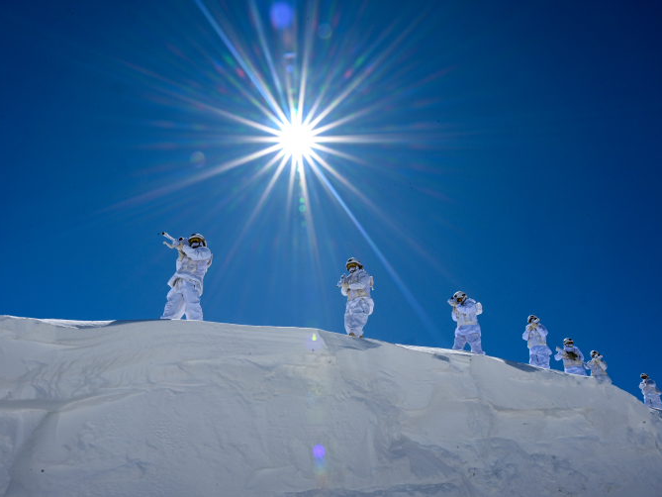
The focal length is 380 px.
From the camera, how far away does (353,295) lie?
7.52 meters

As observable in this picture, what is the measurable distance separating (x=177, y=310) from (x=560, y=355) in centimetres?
1010

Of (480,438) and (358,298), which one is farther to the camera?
(358,298)

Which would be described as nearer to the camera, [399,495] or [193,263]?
[399,495]

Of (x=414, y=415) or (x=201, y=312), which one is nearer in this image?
(x=414, y=415)

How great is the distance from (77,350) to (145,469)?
135cm

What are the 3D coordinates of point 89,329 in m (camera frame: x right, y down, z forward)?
(-2.48, 0.84, 3.77)

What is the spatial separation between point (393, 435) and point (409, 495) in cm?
57

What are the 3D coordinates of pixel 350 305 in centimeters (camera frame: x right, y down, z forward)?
(38, 115, 749)

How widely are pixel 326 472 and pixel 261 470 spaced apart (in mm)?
633

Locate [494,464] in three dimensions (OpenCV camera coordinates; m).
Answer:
(1.82, 2.44, 4.31)

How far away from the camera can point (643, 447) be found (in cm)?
525

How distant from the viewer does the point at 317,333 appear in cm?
438

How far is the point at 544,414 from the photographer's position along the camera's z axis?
498 cm

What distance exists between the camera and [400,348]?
4.65 meters

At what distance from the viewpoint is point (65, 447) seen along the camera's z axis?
126 inches

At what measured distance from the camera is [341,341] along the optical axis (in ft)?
14.7

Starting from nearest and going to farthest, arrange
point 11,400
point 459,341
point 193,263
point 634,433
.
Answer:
1. point 11,400
2. point 634,433
3. point 193,263
4. point 459,341

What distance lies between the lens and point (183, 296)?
656 centimetres

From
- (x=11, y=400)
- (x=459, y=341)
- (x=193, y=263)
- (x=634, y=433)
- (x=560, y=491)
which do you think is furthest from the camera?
(x=459, y=341)

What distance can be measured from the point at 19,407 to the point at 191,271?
357 cm

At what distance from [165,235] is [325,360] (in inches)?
156

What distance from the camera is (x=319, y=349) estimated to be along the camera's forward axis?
4268 millimetres
